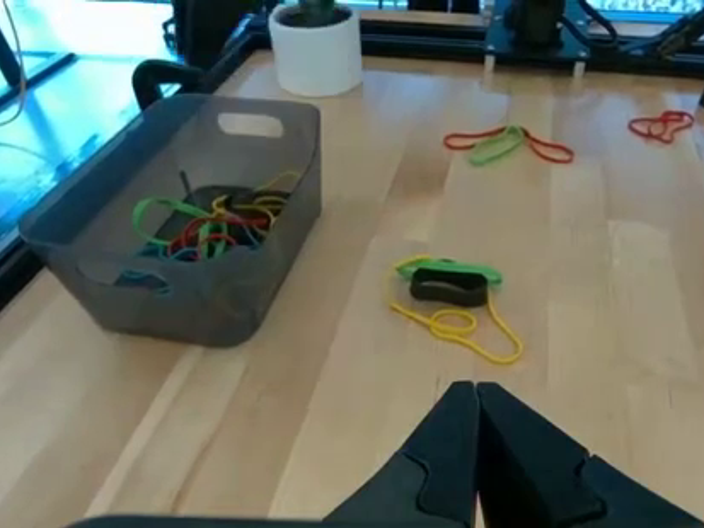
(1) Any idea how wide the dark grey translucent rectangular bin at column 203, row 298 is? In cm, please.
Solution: 21.7cm
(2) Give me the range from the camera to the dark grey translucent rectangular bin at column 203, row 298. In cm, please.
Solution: 32.6cm
